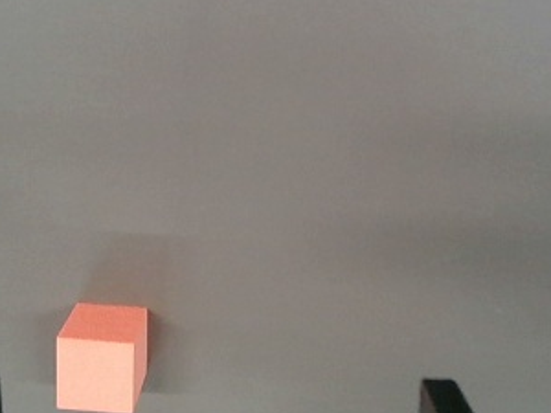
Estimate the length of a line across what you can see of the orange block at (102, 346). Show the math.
Physical size ≈ 8.1 cm
Opposite edges: (98, 410), (105, 306)
Apparent size = √((105 − 98)² + (410 − 306)²) = 104 px
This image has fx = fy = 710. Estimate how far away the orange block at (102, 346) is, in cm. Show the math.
Depth = focal length × physical size / apparent size = 710 × 8.1 / 104 = 55.3 cm
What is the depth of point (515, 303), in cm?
59.0
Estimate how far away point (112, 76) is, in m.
0.55
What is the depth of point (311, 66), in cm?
54.3
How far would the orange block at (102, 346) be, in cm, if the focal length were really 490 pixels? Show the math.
Depth = focal length × physical size / apparent size = 490 × 8.1 / 104 = 38.2 cm
